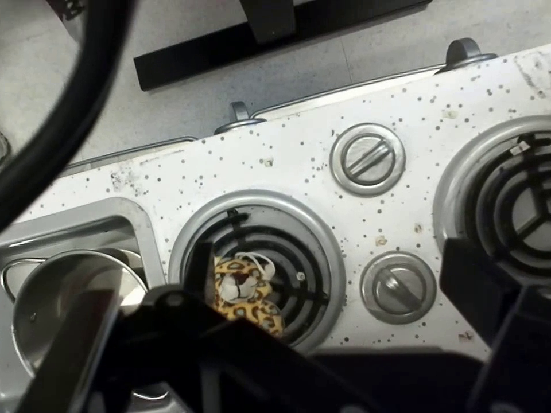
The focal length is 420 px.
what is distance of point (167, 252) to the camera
0.330 meters, roughly.
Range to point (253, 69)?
Around 0.905 meters.
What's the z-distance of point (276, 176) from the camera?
Its depth is about 0.315 meters.
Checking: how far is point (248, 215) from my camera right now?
0.310 meters or so.
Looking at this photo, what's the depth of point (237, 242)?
0.308 meters or so.
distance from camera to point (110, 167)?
About 0.331 meters.
